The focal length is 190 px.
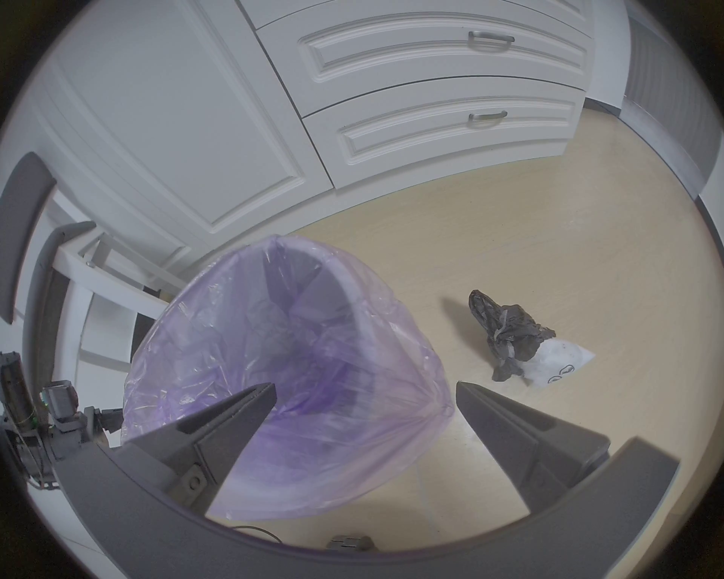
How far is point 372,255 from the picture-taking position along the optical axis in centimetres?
43.7

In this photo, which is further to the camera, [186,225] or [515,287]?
[186,225]

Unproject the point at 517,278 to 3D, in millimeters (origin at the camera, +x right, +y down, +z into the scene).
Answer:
(309, -24, 323)

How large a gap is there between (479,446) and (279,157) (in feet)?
2.114

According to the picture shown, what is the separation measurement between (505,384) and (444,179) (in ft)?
1.652

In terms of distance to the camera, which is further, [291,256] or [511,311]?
[511,311]

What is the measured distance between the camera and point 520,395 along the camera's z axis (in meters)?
0.247

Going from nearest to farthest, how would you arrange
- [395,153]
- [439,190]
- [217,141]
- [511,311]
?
[511,311] → [217,141] → [395,153] → [439,190]

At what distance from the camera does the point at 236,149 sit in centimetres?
28.8

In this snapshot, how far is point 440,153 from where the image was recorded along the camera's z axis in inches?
15.40

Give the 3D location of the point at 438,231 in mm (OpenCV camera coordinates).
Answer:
(173, -133, 413)

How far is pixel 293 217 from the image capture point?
49.0cm

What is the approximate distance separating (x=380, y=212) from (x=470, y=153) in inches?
11.59

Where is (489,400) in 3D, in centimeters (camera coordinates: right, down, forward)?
(5.2, 4.5, 6.5)

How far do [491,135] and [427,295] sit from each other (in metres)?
0.442

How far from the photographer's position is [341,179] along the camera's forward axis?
1.370 ft

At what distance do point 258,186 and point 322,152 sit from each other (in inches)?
6.43

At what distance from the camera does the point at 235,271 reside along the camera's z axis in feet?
0.577

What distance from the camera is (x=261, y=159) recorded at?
32.5 cm

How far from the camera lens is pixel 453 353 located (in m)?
0.313

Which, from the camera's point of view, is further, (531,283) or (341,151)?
(341,151)

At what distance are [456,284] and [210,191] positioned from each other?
568mm

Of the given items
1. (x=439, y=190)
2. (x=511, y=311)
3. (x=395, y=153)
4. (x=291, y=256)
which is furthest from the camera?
(x=439, y=190)
